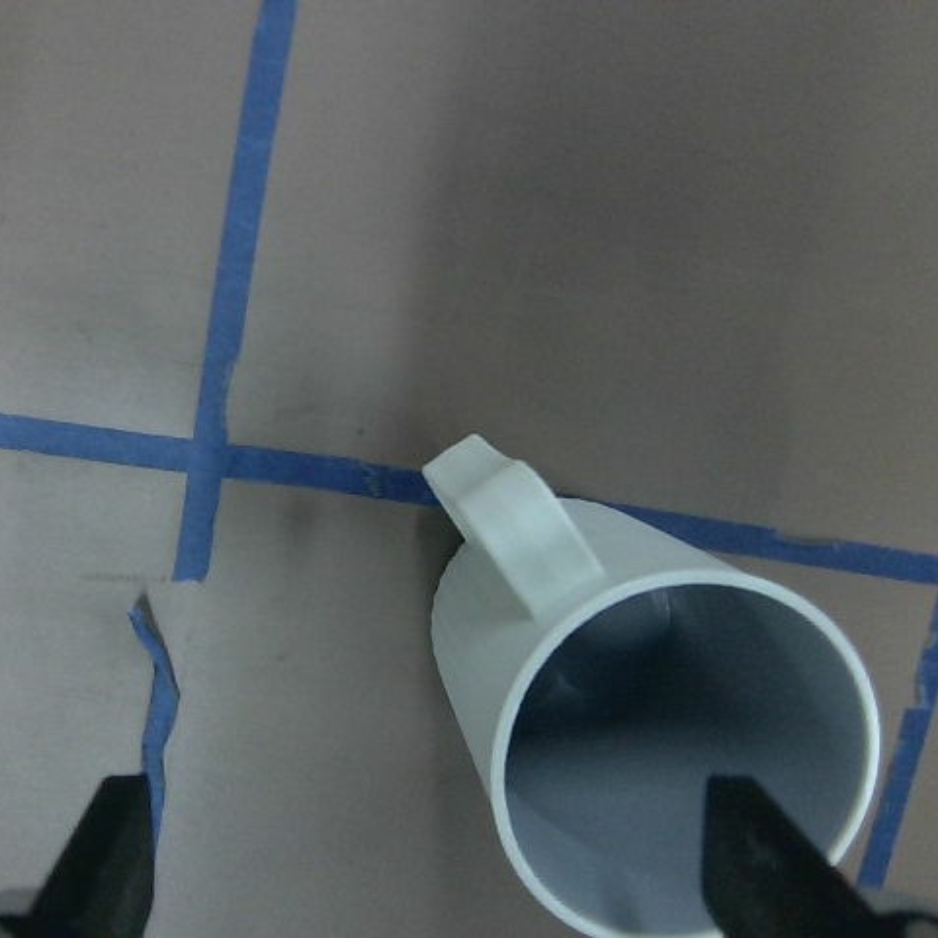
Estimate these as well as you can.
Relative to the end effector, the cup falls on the right.
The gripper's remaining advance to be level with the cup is 11.5cm.
